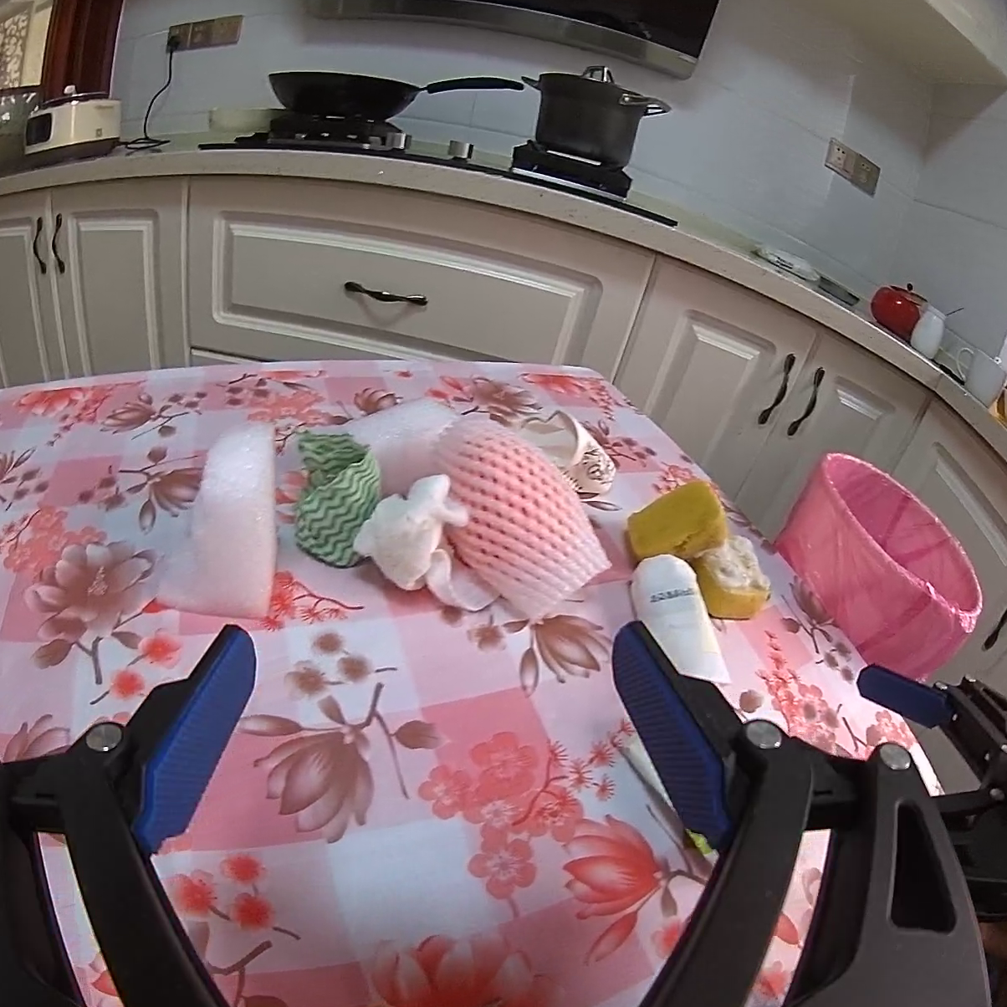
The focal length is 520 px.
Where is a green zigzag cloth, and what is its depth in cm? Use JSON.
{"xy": [337, 494], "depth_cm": 26.6}
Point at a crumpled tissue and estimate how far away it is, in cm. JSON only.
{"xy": [412, 532], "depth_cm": 25.5}
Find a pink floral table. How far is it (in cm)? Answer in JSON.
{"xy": [19, 641], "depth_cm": 20.4}
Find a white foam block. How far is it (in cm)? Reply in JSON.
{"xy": [232, 523], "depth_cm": 21.7}
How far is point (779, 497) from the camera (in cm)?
78.9
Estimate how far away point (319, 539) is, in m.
0.285
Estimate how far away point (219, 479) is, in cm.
21.3
